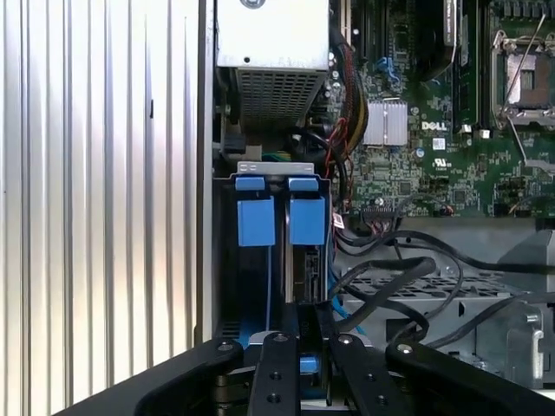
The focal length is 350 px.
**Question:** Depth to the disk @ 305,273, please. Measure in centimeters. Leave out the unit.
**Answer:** 20.2

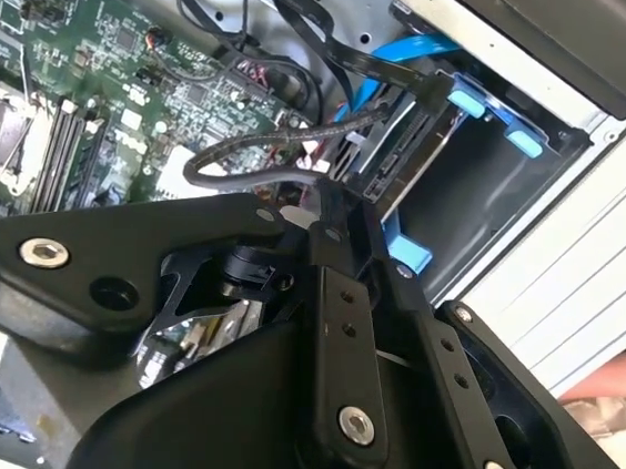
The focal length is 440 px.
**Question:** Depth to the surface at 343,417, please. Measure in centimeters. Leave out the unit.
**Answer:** 6.6

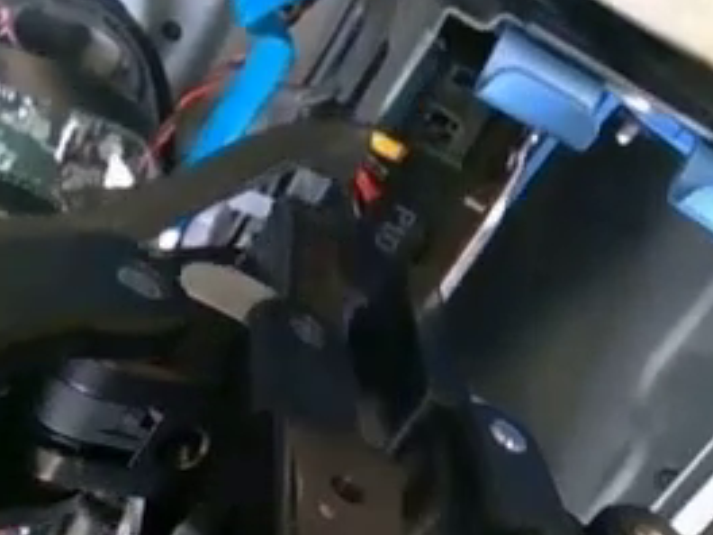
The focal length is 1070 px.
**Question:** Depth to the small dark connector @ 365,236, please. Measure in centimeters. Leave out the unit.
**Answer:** 15.1

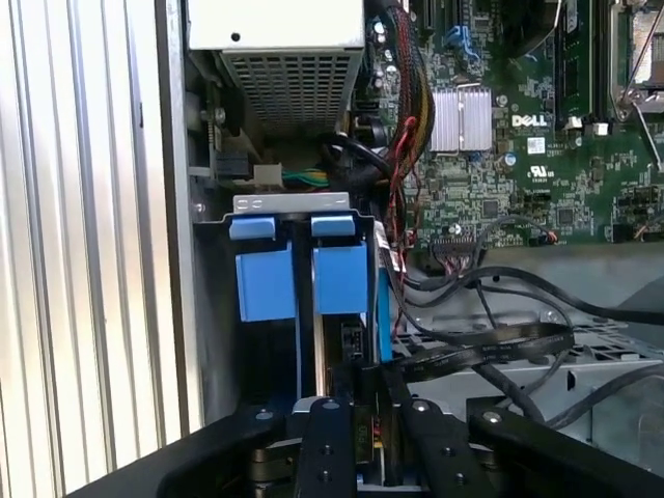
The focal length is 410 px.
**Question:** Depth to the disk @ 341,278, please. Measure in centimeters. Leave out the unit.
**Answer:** 15.8

